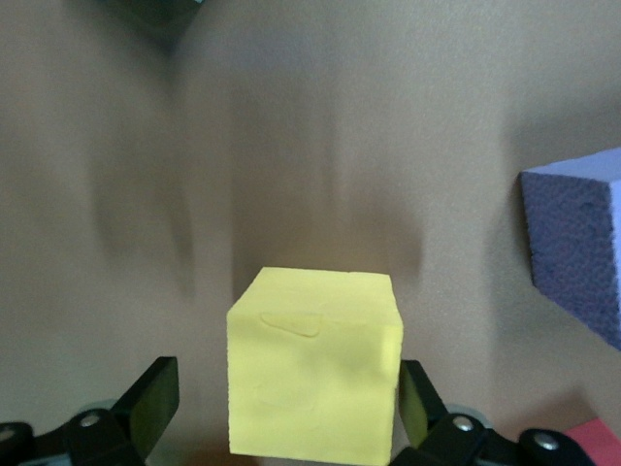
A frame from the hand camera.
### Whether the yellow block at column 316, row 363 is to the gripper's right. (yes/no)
Yes.

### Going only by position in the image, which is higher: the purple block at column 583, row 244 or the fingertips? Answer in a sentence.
The purple block at column 583, row 244 is higher in the image.

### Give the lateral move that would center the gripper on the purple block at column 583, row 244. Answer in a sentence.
The sideways correction needed to align the end effector with the purple block at column 583, row 244 is 0.106 meters to the right.

